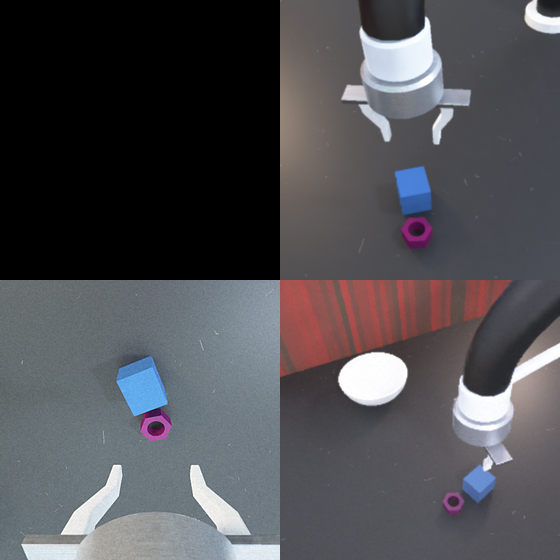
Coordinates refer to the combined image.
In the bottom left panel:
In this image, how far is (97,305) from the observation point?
24.5 cm

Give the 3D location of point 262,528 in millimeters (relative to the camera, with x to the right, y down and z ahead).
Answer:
(204, 181, 414)

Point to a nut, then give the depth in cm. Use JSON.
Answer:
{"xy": [155, 431], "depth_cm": 30.8}

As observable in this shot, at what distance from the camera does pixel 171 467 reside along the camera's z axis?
34.6cm

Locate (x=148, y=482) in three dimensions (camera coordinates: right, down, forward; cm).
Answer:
(1.2, 8.8, 36.0)

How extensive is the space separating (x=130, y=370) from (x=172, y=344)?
5.2 centimetres

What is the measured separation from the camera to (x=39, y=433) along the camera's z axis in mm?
319

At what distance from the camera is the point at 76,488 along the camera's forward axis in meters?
0.36

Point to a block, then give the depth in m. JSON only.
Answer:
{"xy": [141, 386], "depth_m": 0.247}

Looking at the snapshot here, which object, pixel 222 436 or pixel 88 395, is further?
pixel 222 436

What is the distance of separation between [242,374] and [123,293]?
15.1 cm

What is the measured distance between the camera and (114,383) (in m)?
0.28

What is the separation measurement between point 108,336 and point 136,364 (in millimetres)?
40

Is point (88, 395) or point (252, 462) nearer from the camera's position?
point (88, 395)

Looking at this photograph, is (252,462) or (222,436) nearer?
(222,436)

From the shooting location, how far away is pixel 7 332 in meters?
0.26

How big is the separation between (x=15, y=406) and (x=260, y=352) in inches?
10.92

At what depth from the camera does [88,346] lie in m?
0.27

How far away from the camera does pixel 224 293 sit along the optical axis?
0.24 m
